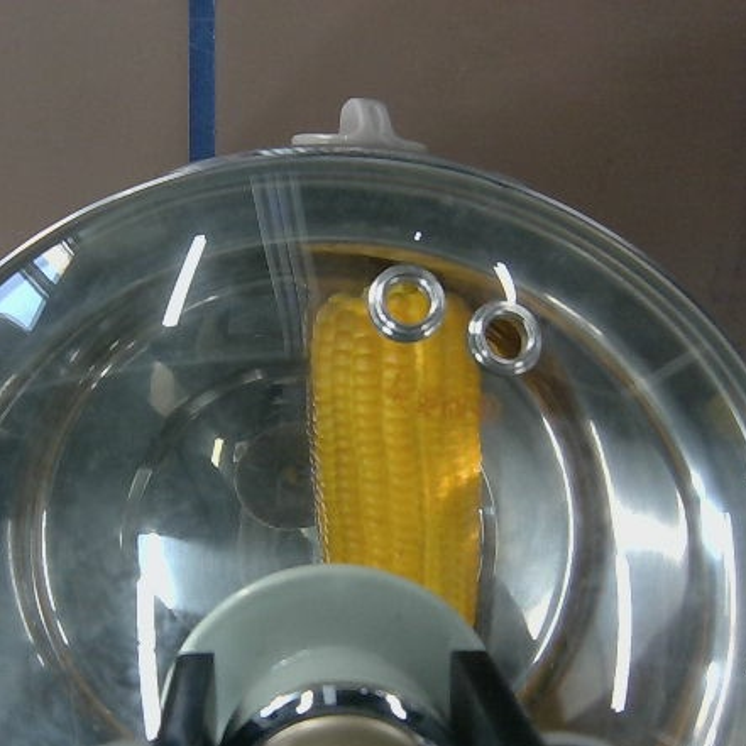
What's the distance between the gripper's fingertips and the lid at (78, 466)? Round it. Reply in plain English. Estimated at 12 centimetres.
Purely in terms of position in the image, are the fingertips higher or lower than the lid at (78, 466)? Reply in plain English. The fingertips are lower in the image.
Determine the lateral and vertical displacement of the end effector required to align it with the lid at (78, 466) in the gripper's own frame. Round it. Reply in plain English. Move the gripper 7 centimetres to the left and 3 centimetres up.
